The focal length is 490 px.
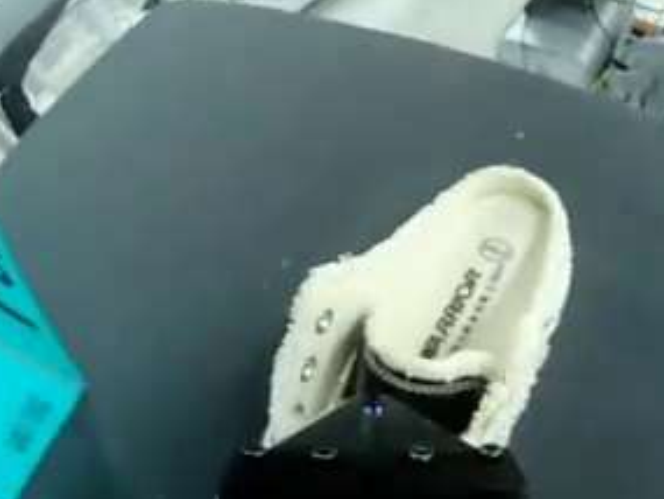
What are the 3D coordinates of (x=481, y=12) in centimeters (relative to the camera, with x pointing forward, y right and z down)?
(151.1, 50.6, -81.9)

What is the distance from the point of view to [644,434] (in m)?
0.187

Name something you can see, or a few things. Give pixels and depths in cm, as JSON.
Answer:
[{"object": "shoe", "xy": [434, 297], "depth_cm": 22.8}]

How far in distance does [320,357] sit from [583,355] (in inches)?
5.35

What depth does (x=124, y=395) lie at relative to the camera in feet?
0.970

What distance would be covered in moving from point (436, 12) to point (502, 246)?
1.610m

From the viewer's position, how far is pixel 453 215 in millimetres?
231

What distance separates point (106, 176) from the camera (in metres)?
0.424

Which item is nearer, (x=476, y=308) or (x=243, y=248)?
(x=476, y=308)

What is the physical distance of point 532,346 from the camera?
0.140 m

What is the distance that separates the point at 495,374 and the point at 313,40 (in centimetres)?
37.3

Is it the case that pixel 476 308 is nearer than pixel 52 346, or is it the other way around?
pixel 476 308

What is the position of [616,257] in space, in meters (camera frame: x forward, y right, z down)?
(0.235, 0.153, 0.006)

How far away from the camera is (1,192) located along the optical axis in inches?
19.55

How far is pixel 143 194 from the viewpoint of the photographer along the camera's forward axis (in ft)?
1.275

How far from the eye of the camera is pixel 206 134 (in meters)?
0.401

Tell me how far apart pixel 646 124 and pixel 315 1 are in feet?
5.786

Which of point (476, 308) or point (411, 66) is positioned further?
point (411, 66)
